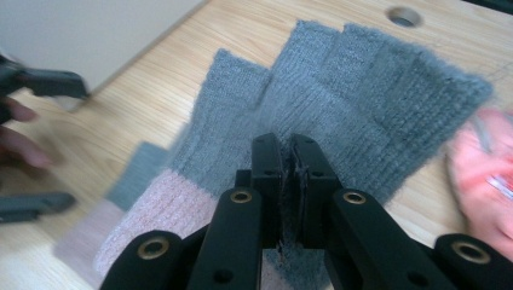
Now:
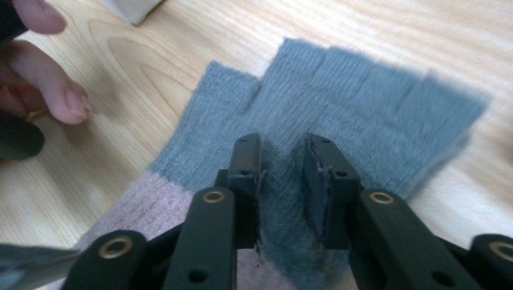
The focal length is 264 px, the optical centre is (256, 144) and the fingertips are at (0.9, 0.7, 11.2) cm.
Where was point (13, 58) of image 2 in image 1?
[1, 136]
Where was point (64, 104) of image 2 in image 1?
[38, 156]
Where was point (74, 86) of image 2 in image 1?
[40, 149]
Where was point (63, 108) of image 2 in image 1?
[37, 158]
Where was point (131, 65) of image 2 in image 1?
[67, 138]
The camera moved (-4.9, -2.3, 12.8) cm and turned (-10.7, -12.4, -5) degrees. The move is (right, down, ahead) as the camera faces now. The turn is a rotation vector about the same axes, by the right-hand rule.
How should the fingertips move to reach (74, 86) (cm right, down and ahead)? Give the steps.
In image 1: (40, 149)
Lens distortion: too large to triangulate
Estimated depth ≈ 13.0 cm
Right of the camera = (x - centre x) × depth / focal length = (74 - 256) × 13.0 / 264 = -9.0 cm
Down from the camera = (y - centre y) × depth / focal length = (86 - 144) × 13.0 / 264 = -2.9 cm
Offset = (right, down, depth) - fingertips = (-9.0, -2.9, 13.0) - (0.9, 0.7, 11.2) = (-9.9, -3.6, 1.8) cm
Between the fingers? no
